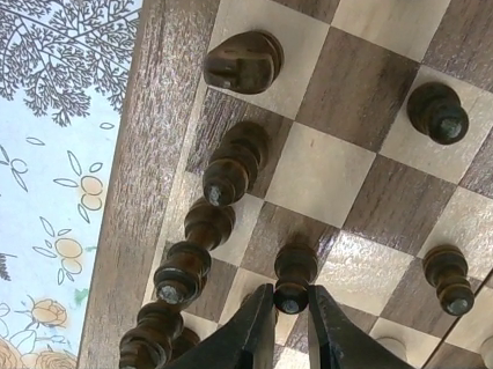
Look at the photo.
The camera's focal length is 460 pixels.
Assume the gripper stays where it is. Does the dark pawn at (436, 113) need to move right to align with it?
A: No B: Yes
A: No
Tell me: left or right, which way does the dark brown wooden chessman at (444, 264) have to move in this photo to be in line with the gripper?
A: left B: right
A: left
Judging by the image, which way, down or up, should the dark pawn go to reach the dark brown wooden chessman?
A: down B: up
A: down
